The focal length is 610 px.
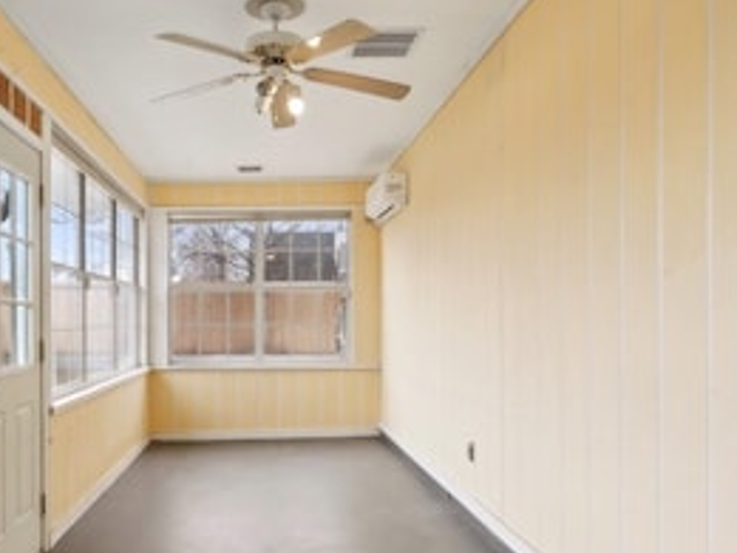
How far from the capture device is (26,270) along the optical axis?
2864mm

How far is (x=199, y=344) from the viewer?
614 centimetres

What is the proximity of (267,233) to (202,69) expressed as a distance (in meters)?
2.87

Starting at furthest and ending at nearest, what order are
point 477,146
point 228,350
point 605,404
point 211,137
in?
point 228,350
point 211,137
point 477,146
point 605,404

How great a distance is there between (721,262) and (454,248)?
2.28 metres

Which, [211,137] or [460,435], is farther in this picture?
[211,137]

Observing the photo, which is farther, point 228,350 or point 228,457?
point 228,350

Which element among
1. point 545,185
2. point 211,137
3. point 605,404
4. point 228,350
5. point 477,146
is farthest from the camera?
point 228,350

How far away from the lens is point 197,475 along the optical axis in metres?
4.60

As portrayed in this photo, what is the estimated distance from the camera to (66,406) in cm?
328

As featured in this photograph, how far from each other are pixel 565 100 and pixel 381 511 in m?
2.60

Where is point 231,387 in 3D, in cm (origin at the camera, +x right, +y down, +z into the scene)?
(-146, 114, 599)

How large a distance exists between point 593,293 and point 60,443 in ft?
9.36

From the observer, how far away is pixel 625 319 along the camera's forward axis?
228cm

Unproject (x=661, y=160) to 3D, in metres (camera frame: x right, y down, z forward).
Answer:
(0.87, -0.34, 2.11)

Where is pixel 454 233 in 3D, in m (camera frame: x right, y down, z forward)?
(0.48, -0.24, 4.09)

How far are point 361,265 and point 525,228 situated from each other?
3418mm

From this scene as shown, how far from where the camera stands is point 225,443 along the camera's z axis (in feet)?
18.9

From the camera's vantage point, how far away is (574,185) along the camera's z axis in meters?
2.63

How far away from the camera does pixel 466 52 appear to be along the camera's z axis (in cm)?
360

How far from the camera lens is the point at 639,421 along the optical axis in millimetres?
2186

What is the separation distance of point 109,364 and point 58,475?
1.72 metres

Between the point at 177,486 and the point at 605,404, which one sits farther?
the point at 177,486
